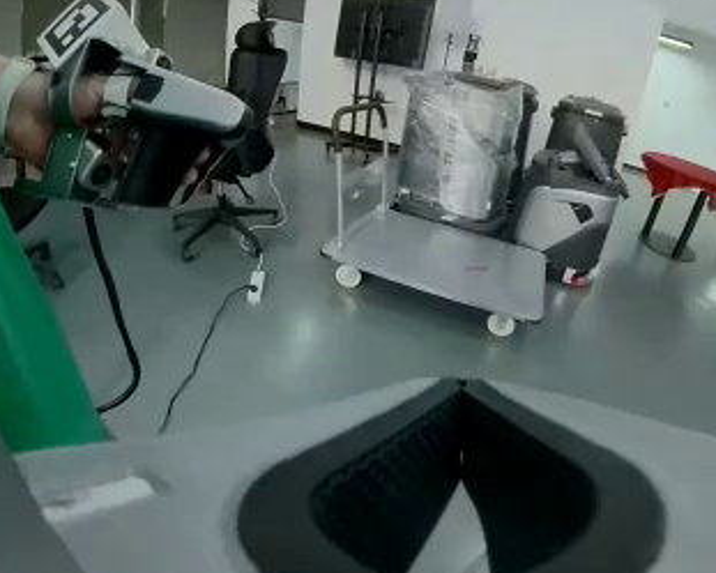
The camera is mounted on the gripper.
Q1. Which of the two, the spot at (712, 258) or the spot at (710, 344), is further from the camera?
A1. the spot at (712, 258)

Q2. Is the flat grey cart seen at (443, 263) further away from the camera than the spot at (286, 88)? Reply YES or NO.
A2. NO

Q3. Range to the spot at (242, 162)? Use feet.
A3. 5.6 ft

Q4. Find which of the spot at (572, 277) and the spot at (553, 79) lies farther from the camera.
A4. the spot at (553, 79)

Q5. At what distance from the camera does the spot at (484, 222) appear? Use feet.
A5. 6.5 ft

